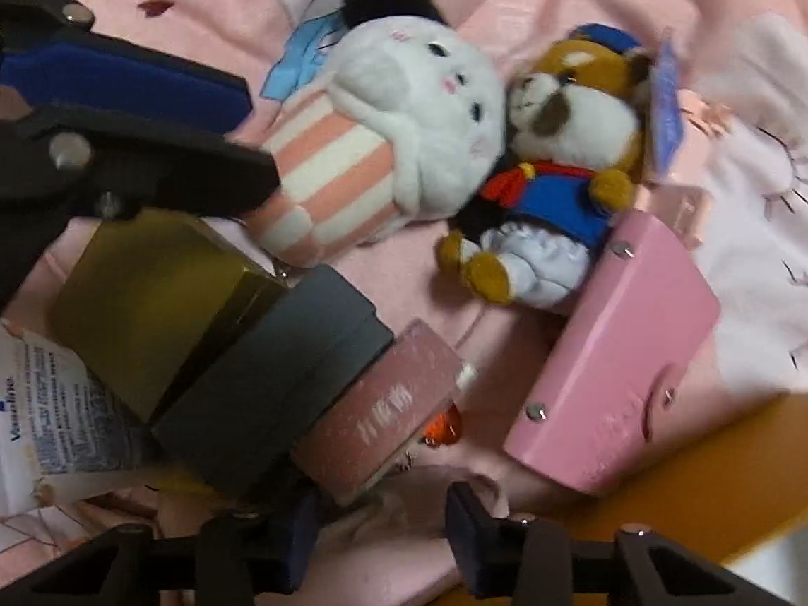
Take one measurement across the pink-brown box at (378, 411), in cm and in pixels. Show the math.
Physical size ≈ 2.4 cm
Endpoints: (352, 386), (412, 442)
Apparent size = √((412 - 352)² + (442 - 386)²) = 82 px
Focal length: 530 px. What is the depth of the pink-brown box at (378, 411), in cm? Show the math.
Depth = focal length × physical size / apparent size = 530 × 2.4 / 82 = 15.5 cm
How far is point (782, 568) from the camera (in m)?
0.209
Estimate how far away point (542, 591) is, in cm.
6.9
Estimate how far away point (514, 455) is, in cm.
17.7
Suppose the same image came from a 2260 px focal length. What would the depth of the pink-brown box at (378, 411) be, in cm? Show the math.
Depth = focal length × physical size / apparent size = 2260 × 2.4 / 82 = 66.1 cm
